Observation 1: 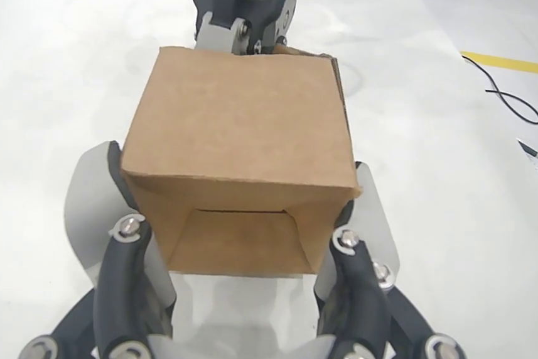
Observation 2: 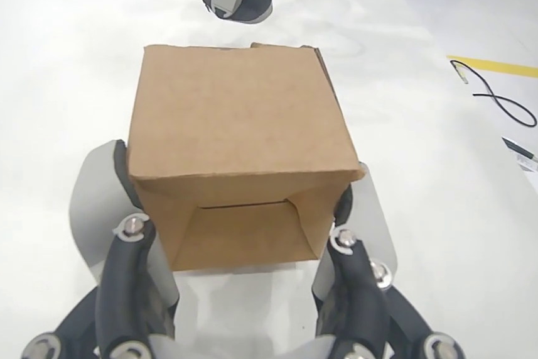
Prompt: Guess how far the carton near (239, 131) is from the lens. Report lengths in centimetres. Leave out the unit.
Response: 10.4

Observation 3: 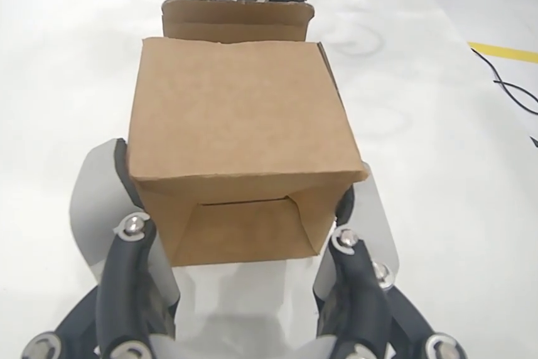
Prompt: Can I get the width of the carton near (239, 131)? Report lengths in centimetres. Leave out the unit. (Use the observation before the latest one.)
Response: 7.6

